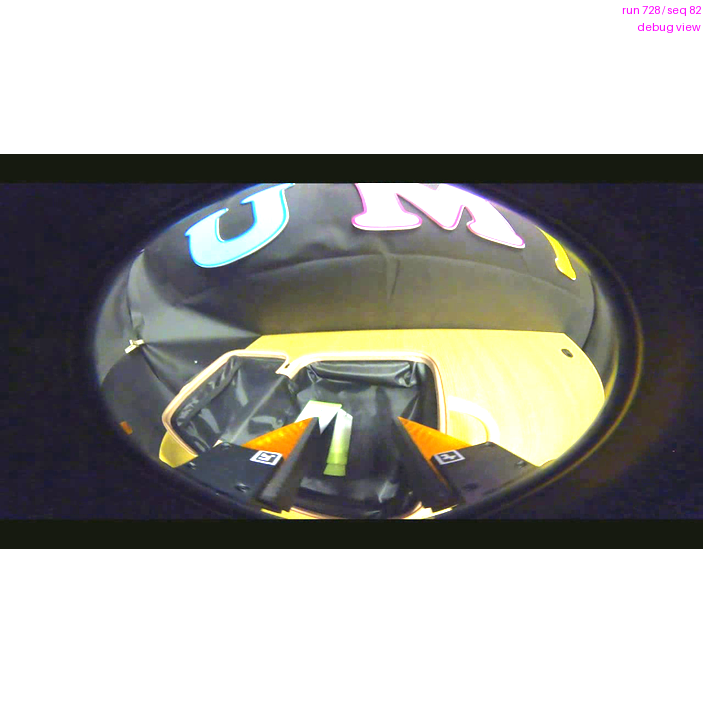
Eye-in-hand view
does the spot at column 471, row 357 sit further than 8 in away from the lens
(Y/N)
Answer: Y
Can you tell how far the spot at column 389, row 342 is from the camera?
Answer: Around 14.6 in
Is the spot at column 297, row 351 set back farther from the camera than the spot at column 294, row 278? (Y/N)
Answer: Y
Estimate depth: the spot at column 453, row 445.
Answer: Around 3.2 in
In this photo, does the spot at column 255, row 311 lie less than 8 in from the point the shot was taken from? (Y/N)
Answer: N
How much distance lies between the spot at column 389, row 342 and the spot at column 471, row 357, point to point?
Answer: Around 7.7 in
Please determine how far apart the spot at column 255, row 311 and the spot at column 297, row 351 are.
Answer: Around 8.3 in
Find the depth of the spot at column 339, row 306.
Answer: Around 15.0 in
